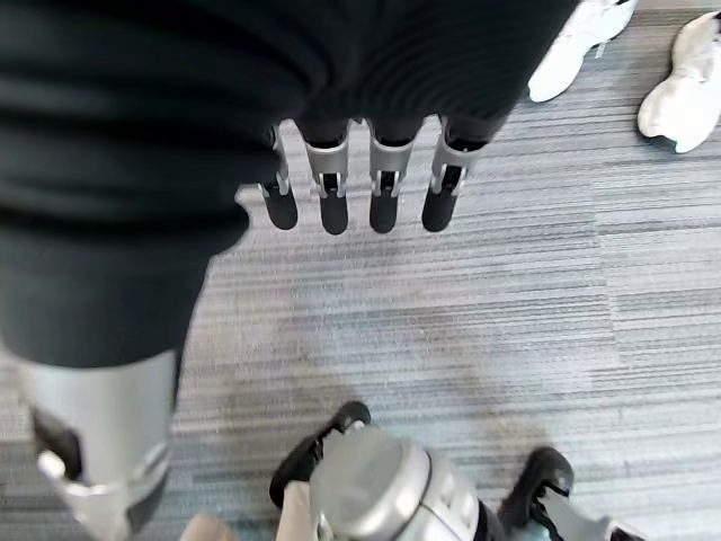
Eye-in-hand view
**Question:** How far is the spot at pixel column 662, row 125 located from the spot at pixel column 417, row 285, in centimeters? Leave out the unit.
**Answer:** 43.1

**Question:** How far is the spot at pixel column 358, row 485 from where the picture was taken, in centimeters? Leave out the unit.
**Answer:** 21.6

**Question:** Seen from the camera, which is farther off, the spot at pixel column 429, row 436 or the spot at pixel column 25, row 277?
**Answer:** spot at pixel column 429, row 436

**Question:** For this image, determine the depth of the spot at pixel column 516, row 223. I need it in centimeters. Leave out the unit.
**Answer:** 55.4

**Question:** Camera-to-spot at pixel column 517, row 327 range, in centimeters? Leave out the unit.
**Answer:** 54.0

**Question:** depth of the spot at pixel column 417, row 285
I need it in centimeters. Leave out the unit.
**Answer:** 55.3

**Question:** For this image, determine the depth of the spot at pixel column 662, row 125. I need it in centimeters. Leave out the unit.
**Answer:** 52.4

